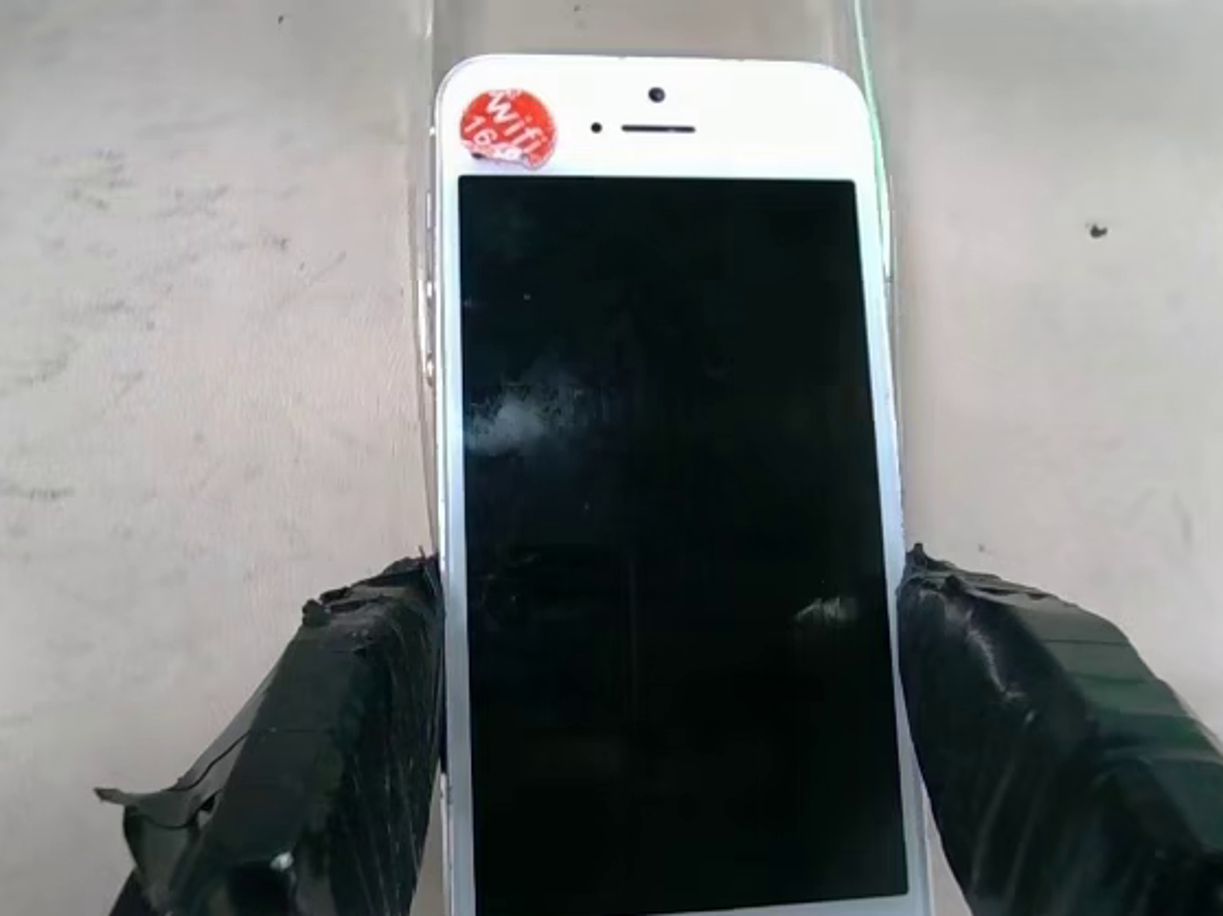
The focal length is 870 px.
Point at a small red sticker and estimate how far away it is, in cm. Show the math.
Position in the image: (509, 128)
Endpoints: (463, 115), (555, 134)
Size in the image = √((555 − 463)² + (134 − 115)²) = 94 px
Actual size ≈ 1.2 cm
Distance = focal length × actual size ÷ size in the image = 870 × 1.2 ÷ 94 = 11.1 cm
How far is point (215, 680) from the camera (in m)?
0.105
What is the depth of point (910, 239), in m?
0.121
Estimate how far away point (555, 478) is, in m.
0.101
